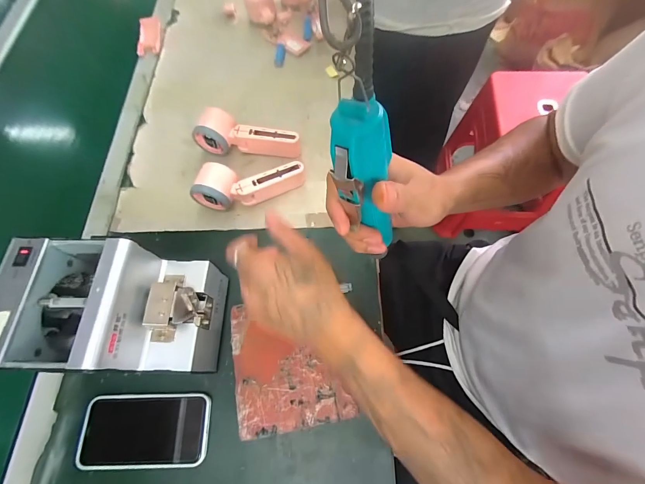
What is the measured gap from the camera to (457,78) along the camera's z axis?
0.694 m

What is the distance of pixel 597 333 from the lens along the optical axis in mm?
239

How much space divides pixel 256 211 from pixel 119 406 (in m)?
0.303

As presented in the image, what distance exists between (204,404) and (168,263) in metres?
0.177

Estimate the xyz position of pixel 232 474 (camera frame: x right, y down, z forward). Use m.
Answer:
(-0.102, 0.263, 0.351)

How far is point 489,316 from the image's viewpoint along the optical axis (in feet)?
1.281

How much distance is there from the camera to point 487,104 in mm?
940

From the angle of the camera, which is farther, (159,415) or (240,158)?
(240,158)

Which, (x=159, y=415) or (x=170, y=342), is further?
(x=159, y=415)

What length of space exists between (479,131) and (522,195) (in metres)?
0.712

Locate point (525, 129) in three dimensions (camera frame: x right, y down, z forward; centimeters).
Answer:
(25.8, -14.3, 39.5)

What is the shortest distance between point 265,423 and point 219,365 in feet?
0.322

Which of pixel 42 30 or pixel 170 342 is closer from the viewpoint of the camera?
pixel 170 342

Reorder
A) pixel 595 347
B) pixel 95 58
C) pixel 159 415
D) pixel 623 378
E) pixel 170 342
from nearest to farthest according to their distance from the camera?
1. pixel 623 378
2. pixel 595 347
3. pixel 170 342
4. pixel 159 415
5. pixel 95 58

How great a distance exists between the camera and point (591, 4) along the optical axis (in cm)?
121.7

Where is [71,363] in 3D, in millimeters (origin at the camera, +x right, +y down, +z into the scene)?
(-212, 102, 261)

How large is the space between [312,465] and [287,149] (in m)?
0.441

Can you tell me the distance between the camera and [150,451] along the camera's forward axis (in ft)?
1.166

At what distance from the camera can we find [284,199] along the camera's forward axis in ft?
1.585

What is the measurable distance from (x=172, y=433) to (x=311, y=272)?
0.848 feet

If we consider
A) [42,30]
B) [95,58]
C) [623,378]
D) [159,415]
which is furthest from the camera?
[95,58]

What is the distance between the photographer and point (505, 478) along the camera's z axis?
9.86 inches

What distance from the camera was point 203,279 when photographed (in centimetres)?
36.0
